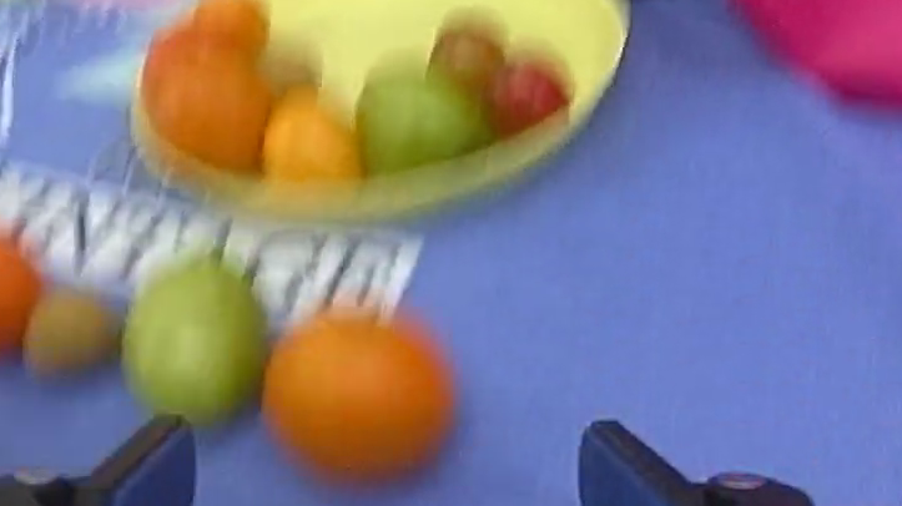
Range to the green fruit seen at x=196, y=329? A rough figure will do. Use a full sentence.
The green fruit seen at x=196, y=329 appears at a camera distance of 8 inches.
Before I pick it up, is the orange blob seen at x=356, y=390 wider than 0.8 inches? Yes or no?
yes
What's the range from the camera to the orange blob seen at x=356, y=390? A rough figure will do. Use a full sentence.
The z-distance from the camera to the orange blob seen at x=356, y=390 is 7 inches.
